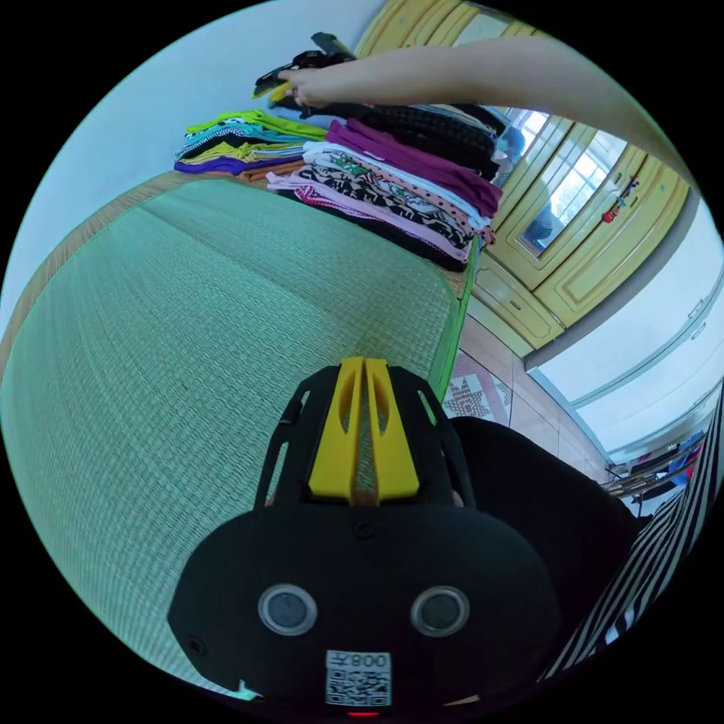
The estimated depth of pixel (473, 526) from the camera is 4.5 cm.
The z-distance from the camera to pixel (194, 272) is 20.8 cm.
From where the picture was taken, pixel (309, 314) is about 22.7 cm away.
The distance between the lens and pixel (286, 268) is 25.4 cm.
